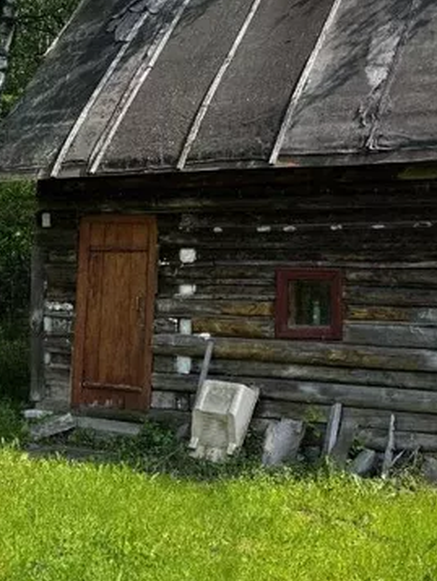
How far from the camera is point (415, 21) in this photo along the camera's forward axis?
29.0 feet

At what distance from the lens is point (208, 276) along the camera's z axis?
9.26 metres

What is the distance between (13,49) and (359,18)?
26.8ft

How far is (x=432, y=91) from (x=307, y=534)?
4211 mm

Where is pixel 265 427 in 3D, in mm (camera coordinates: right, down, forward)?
(481, 1376, 8856)

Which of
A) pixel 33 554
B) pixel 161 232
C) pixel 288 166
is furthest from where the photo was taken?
pixel 161 232

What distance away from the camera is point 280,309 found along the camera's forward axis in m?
8.81

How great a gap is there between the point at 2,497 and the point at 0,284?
7.13 meters

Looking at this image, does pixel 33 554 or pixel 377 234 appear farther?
pixel 377 234

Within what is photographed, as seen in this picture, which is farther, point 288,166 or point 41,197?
point 41,197

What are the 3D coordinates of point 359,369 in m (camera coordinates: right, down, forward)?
(1.38, 0.76, 8.43)

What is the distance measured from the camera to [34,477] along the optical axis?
7.55m

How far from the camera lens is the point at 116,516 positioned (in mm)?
6488

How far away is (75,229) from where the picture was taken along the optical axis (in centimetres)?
1007

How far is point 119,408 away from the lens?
9791mm

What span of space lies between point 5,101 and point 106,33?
6.50 metres

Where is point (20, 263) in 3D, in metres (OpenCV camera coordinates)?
(-3.60, -0.51, 15.69)

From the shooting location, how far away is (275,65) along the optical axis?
920cm

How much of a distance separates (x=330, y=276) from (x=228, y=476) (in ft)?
7.13

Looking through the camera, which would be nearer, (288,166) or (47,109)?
(288,166)

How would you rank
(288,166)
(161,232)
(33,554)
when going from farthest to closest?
1. (161,232)
2. (288,166)
3. (33,554)

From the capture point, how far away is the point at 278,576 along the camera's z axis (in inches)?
215

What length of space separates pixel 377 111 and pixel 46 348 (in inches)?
190
